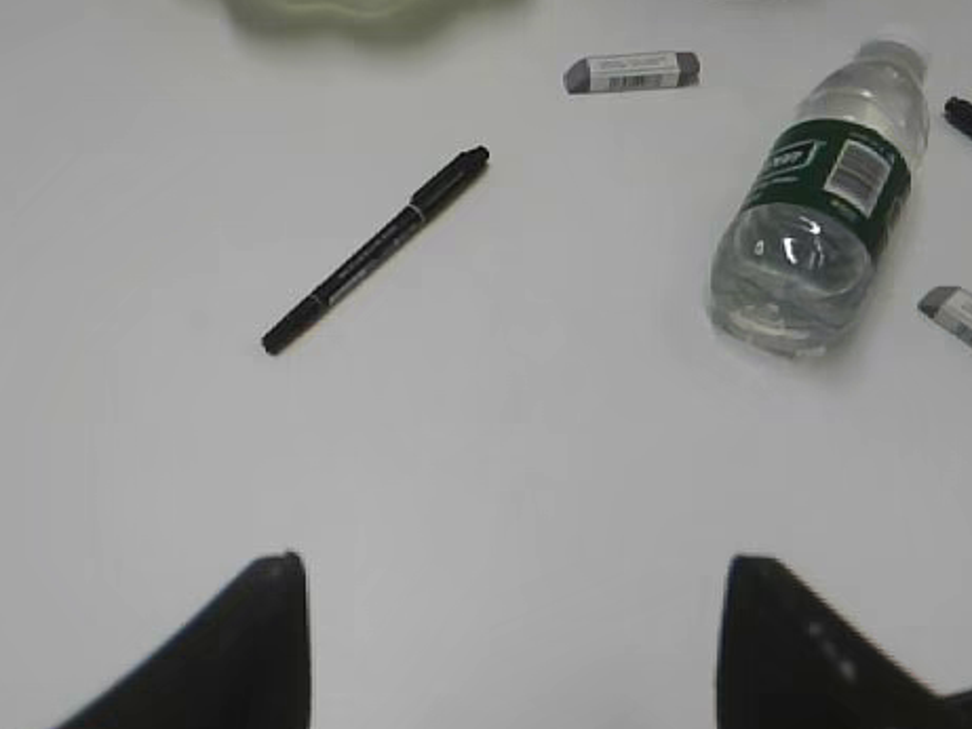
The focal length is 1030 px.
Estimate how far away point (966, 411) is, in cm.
40.9
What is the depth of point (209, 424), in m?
0.402
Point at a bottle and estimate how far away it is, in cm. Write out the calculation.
Pixel: (795, 262)
Edges: (765, 165), (894, 217)
Size in the image = sqrt((894 - 765)**2 + (217 - 165)**2) = 139 px
Real size ~ 5.3 cm
Distance = focal length * real size / size in the image = 1030 * 5.3 / 139 = 39.3 cm
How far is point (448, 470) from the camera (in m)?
0.392
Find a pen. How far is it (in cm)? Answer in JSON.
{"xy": [439, 190], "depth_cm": 46.2}
